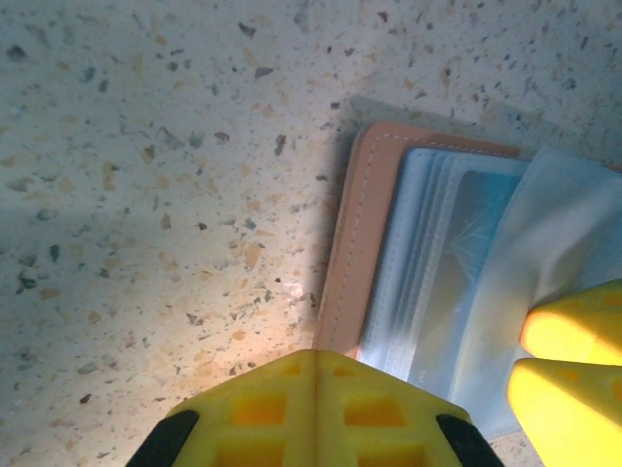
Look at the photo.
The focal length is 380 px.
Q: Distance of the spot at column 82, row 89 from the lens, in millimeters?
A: Approximately 60 mm.
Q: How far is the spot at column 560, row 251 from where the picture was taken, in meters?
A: Approximately 0.123 m.
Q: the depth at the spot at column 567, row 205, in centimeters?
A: Approximately 11.3 cm.
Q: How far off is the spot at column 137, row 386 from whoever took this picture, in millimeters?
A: Approximately 81 mm.
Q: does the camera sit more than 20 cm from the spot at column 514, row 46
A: No.
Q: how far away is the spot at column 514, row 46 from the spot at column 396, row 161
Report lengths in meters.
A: Approximately 0.052 m.
